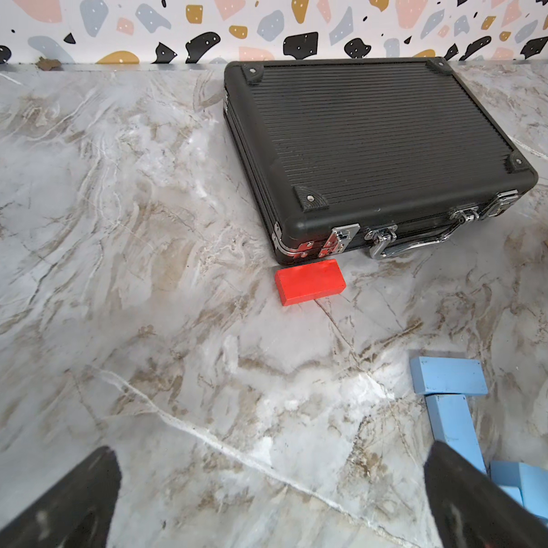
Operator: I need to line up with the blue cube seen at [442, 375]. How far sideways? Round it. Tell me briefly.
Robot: Looks like 0.15 metres right.
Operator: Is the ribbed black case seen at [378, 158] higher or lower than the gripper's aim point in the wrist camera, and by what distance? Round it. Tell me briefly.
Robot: Jog 0.06 metres up.
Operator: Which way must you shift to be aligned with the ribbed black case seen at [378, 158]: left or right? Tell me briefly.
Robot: That's right.
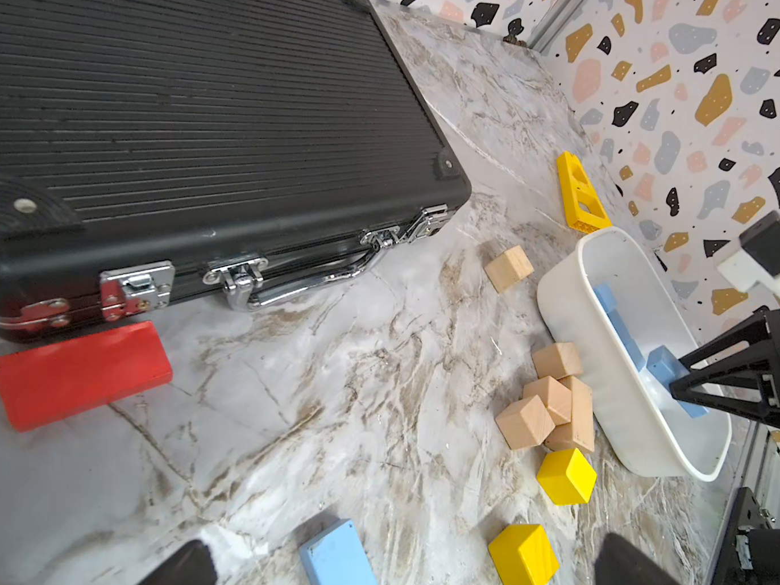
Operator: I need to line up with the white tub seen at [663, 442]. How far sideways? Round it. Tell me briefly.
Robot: Looks like 0.23 metres right.
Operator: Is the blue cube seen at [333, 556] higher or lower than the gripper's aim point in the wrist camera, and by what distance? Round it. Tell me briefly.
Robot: Jog 0.10 metres down.
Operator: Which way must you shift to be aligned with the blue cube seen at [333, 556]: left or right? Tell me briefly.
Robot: That's left.
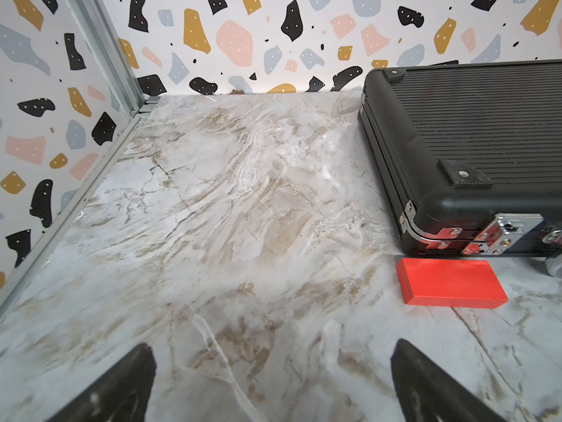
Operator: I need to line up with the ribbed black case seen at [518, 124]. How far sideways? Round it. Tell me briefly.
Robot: Looks like 0.20 metres right.
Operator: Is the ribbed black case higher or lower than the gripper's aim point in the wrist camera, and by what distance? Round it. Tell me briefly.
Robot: Jog 0.06 metres up.
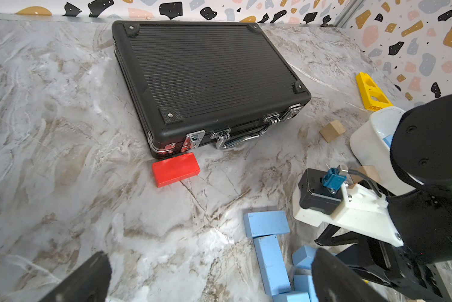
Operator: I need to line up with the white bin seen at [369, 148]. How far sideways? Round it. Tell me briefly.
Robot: Looks like 0.30 metres right.
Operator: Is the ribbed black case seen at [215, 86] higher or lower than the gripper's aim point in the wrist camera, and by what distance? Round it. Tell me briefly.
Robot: Jog 0.02 metres up.
